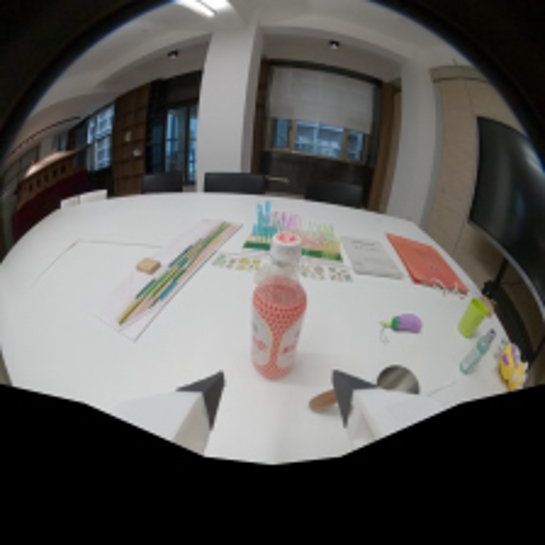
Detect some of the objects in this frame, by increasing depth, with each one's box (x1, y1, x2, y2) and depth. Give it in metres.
- pink drink bottle: [253, 234, 307, 380], 0.221 m
- purple eggplant toy: [380, 314, 423, 333], 0.386 m
- beige eraser block: [136, 258, 161, 275], 0.500 m
- sticker sheet: [299, 263, 326, 280], 0.571 m
- sticker sheet: [328, 268, 353, 282], 0.573 m
- sticker sheet: [212, 253, 263, 272], 0.580 m
- gray booklet: [341, 236, 404, 280], 0.648 m
- orange notebook: [387, 234, 467, 294], 0.657 m
- black chair: [204, 173, 268, 195], 1.486 m
- black chair: [304, 182, 363, 209], 1.561 m
- black chair: [141, 173, 185, 195], 1.651 m

